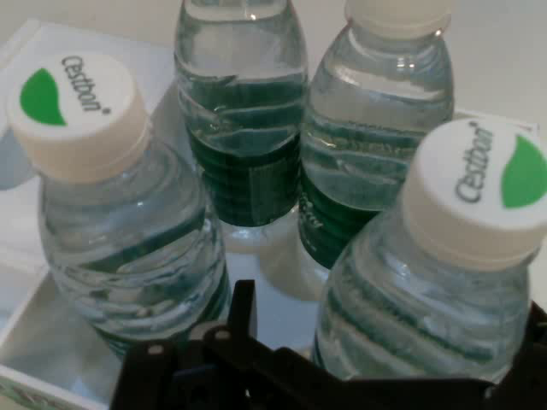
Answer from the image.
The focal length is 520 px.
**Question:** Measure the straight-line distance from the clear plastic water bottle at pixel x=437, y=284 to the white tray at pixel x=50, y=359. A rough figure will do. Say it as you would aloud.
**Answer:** one hundred ninety-four millimetres

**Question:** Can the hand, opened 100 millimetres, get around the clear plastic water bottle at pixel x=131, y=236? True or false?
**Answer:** true

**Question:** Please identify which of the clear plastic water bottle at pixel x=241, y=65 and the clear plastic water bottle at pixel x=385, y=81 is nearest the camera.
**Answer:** the clear plastic water bottle at pixel x=385, y=81

